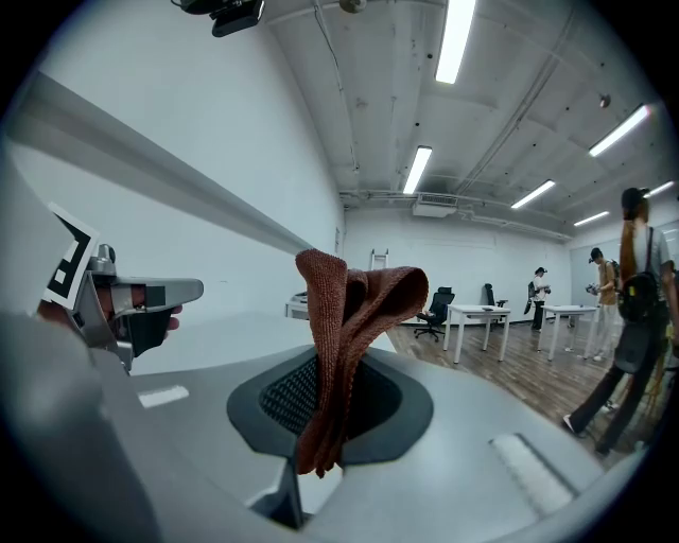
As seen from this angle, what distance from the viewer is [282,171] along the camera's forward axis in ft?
3.936

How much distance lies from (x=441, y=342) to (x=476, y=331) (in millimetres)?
1350

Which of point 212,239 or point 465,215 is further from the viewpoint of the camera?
point 465,215

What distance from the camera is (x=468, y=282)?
10.722ft

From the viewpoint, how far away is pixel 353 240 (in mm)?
3817

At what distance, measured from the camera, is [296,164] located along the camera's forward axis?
141.8 centimetres

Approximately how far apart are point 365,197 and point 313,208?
5.973ft

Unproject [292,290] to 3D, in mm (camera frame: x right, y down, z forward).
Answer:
(-532, 265, 1778)

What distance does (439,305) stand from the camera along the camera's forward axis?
2.810 meters

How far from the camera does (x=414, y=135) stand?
6.108 ft

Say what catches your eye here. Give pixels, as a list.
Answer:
- cloth (345, 317)

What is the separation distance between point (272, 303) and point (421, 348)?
227.1 cm

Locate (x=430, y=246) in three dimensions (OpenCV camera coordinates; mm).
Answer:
(2177, -485, 3502)

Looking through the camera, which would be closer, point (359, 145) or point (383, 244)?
point (359, 145)

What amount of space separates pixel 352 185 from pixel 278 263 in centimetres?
254.0

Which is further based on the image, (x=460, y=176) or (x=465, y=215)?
(x=465, y=215)

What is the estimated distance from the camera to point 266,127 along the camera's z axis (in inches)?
35.60

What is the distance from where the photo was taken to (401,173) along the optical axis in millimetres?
2780
